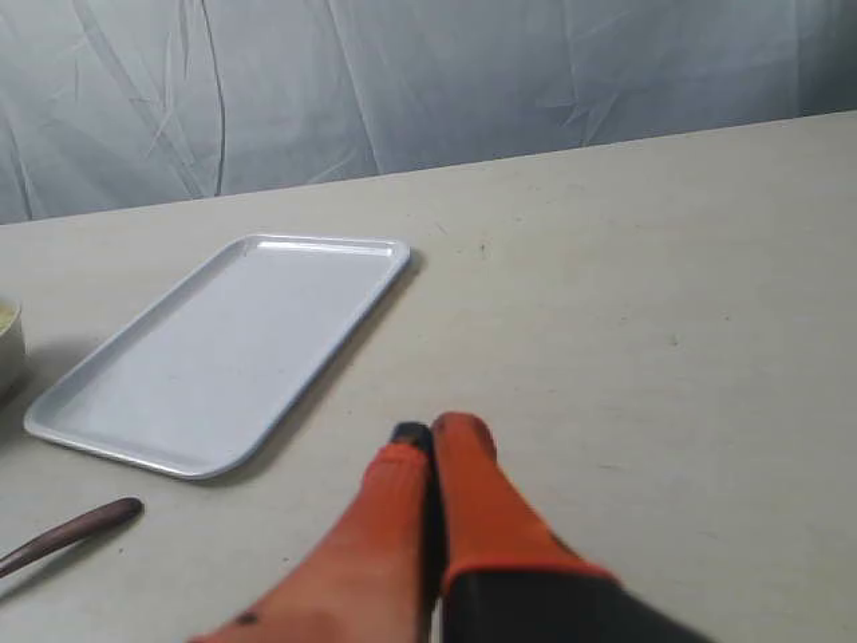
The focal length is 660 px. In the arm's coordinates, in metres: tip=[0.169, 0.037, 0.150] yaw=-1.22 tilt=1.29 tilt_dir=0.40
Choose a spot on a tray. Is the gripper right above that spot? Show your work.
Tray: pixel (226, 351)
Where the gripper would land: below the picture
Offset right in the picture ≈ -0.176 m
Offset up in the picture ≈ 0.285 m
Picture right, in the arm's axes = (cos(yaw), sin(yaw)) = (cos(-1.22), sin(-1.22)) = (0.344, -0.939)
Picture up, in the arm's axes = (-sin(yaw), cos(yaw)) = (0.939, 0.344)
Move = offset right × picture right + offset up × picture up = -0.176 × (0.344, -0.939) + 0.285 × (0.939, 0.344) = (0.207, 0.263) m
Target = tip + move = (0.169, 0.037) + (0.207, 0.263) = (0.376, 0.300) m
Distance to move = √(0.207² + 0.263²) = 0.335 m
Lined up (within 0.02 m)? 0.335 ≥ 0.02, so no
